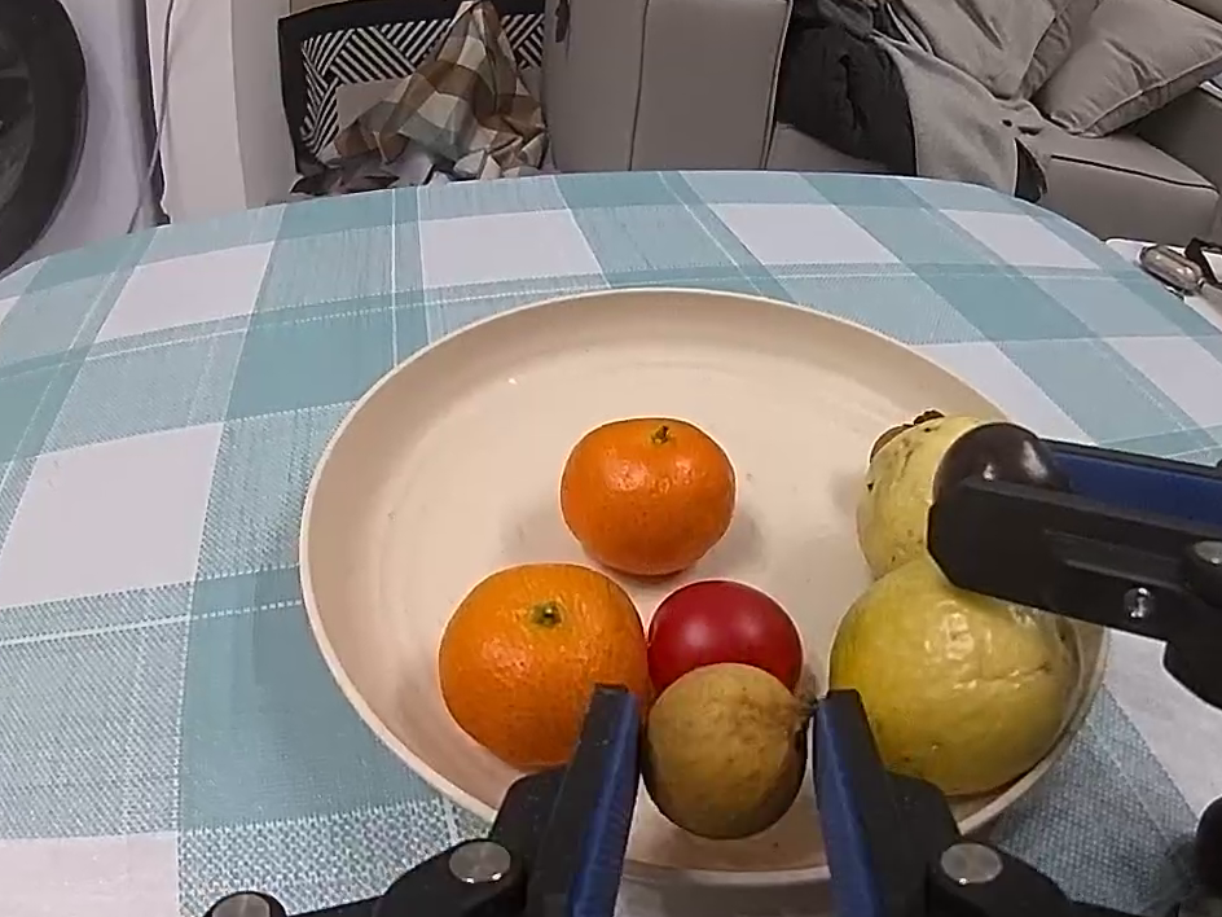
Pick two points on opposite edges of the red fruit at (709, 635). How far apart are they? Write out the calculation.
Physical size ≈ 3.2 cm
Edges: (649, 638), (798, 633)
Apparent size = √((798 - 649)² + (638 - 633)²) = 149 px
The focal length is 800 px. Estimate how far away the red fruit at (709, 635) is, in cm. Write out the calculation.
Distance from the camera = focal length × physical size / apparent size = 800 × 3.2 / 149 = 17.2 cm
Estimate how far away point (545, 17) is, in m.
1.542
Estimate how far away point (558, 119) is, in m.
1.411
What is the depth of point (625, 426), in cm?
20.2
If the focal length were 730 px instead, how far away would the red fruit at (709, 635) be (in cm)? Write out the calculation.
Distance from the camera = focal length × physical size / apparent size = 730 × 3.2 / 149 = 15.7 cm
